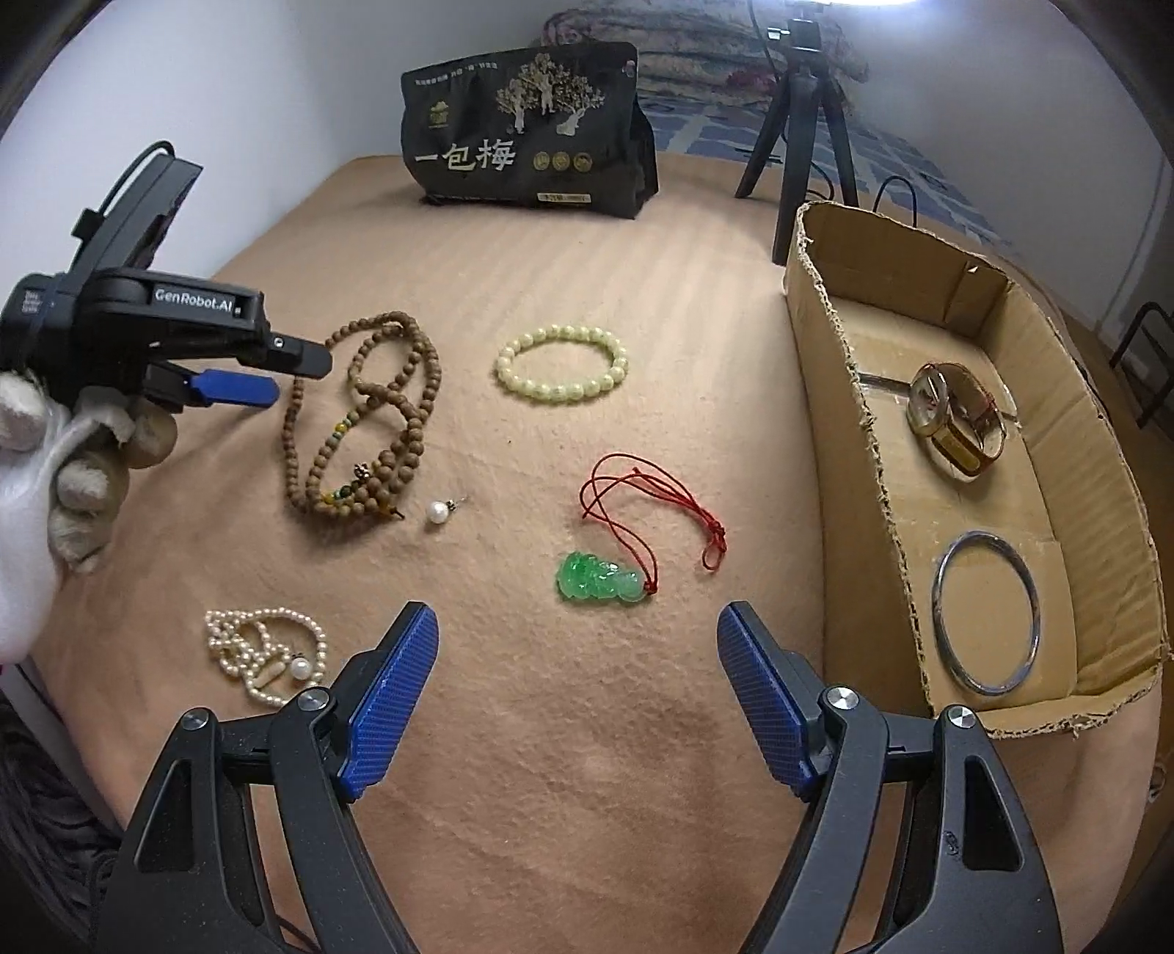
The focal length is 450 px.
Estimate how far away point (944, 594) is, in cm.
12.8
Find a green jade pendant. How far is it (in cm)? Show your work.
Pixel: (599, 579)
Edge pixels: (555, 575), (643, 579)
Apparent span = sqrt((643 - 555)^2 + (579 - 575)^2) = 88 px
True span ≈ 3.1 cm
Distance = focal length * true span / apparent span = 450 * 3.1 / 88 = 15.9 cm
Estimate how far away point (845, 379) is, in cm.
12.1
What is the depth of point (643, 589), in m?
0.150
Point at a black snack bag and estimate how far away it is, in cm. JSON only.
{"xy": [527, 140], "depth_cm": 28.8}
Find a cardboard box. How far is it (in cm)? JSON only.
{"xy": [828, 412], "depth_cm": 14.8}
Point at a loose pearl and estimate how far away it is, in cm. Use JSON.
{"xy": [437, 510], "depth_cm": 17.0}
